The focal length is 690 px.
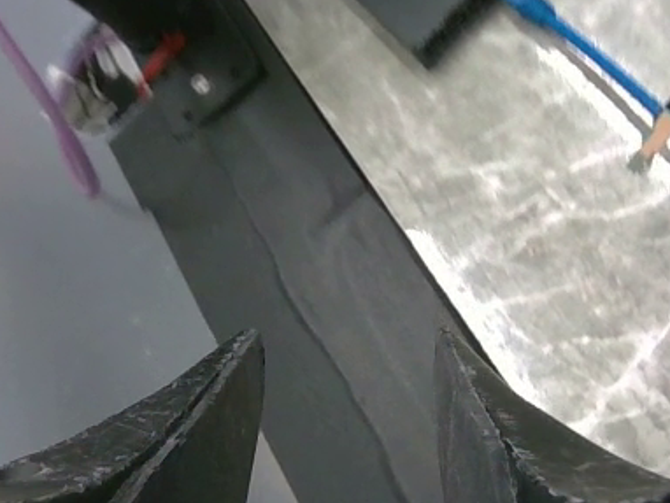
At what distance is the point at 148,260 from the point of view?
1.395ft

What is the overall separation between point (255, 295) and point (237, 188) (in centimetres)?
6.6

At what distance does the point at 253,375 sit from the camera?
0.139 metres

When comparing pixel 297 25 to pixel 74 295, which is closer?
pixel 297 25

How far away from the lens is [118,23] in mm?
422

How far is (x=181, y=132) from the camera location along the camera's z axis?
42.8 centimetres

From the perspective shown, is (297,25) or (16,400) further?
(16,400)

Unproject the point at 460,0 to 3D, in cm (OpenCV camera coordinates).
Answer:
(6.2, -12.3, 33.8)

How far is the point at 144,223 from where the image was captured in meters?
0.434

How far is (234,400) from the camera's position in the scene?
0.396 feet

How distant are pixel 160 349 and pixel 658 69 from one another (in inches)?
11.84

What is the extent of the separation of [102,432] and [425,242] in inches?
10.31

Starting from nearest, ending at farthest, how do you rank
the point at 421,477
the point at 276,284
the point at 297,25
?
the point at 421,477 → the point at 276,284 → the point at 297,25

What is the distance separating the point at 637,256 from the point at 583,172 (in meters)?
0.047

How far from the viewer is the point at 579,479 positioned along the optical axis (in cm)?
7.2

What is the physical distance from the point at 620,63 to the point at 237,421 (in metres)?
0.271

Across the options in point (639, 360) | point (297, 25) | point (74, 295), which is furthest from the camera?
point (74, 295)

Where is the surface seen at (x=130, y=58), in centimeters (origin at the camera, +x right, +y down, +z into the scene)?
(-13.6, -12.9, 46.9)

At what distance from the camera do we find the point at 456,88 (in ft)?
1.159

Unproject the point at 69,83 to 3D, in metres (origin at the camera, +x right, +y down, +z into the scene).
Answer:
(-0.186, -0.118, 0.496)

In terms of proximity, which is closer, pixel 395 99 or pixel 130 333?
pixel 395 99

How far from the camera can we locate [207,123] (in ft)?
1.395

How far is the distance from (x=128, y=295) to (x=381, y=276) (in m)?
0.169
